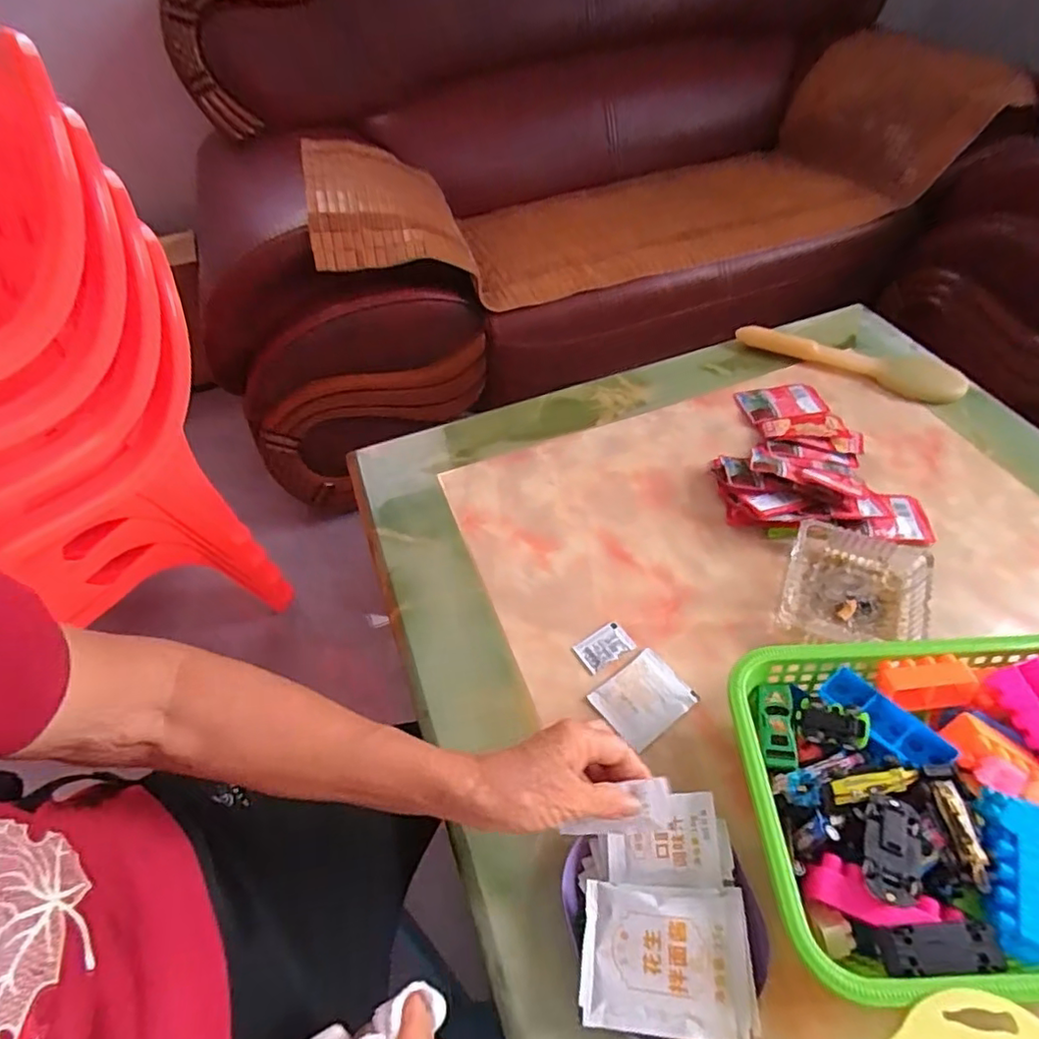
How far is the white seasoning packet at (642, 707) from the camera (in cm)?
53.1
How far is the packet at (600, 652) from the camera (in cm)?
56.9
